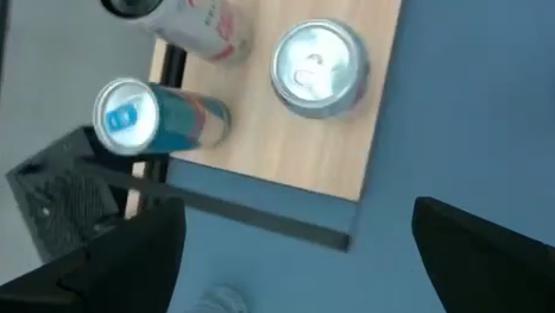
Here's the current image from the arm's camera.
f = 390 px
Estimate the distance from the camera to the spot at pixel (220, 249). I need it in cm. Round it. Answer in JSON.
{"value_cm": 42}
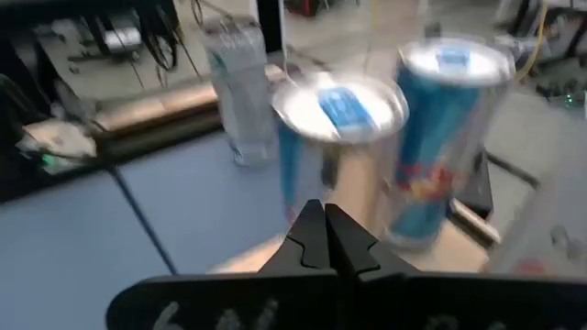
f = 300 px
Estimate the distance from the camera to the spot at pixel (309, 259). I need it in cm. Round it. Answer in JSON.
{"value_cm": 6}
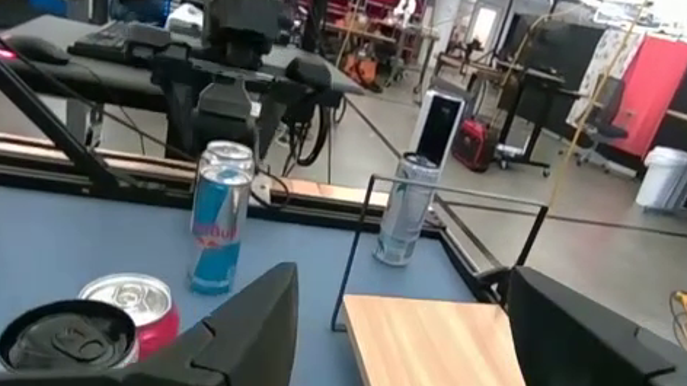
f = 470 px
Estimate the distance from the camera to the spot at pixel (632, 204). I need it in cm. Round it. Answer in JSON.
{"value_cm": 449}
